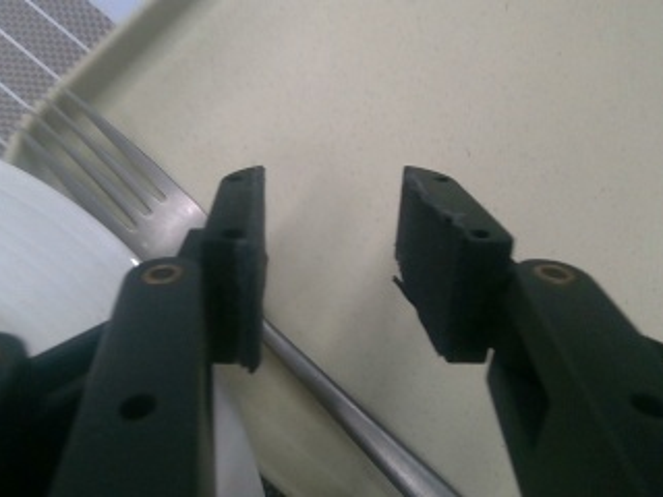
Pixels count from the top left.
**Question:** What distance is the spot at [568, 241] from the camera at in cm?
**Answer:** Somewhere near 14.6 cm.

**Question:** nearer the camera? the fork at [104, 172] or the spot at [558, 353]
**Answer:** The spot at [558, 353] is in front.

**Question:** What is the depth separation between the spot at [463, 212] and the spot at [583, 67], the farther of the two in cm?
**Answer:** I'd say 6.9 cm.

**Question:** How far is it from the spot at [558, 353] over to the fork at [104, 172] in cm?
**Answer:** Around 12.4 cm.

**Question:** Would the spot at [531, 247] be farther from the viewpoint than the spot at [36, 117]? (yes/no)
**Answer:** yes

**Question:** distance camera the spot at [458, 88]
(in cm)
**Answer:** It's 14.9 cm away.

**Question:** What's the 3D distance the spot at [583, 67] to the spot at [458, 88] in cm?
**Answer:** Around 4.5 cm, point to point.

